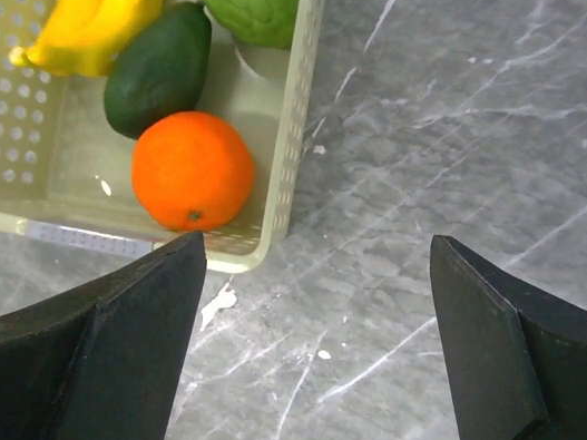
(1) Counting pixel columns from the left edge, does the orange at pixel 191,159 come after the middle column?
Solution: no
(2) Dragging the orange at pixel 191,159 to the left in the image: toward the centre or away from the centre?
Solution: away from the centre
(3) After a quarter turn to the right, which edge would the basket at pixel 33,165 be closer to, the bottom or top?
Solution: top
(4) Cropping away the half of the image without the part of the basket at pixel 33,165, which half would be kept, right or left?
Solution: left
